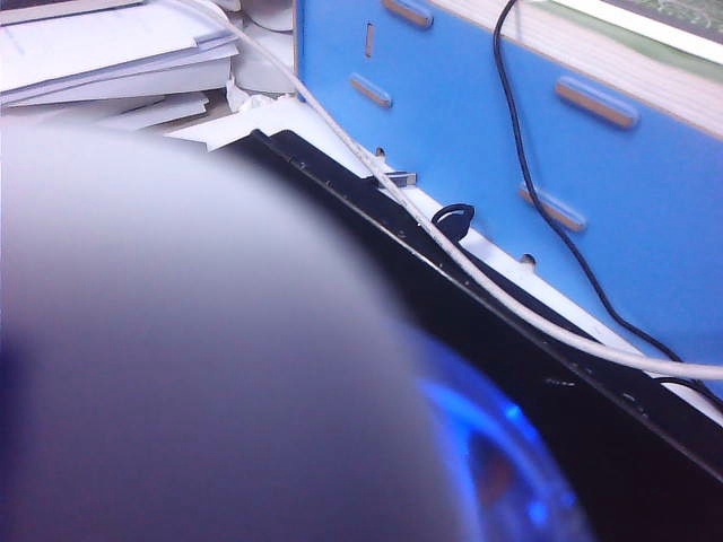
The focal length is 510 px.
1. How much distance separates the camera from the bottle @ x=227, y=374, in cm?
22.0 centimetres from the camera.
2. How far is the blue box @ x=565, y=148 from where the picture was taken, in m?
Depth: 0.259 metres.
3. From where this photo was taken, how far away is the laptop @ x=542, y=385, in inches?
That's 8.9 inches.
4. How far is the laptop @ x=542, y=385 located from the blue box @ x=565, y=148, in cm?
They're about 11.9 centimetres apart.
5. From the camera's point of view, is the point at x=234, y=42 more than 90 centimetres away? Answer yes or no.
No.
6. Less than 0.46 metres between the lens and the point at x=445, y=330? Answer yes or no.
Yes.
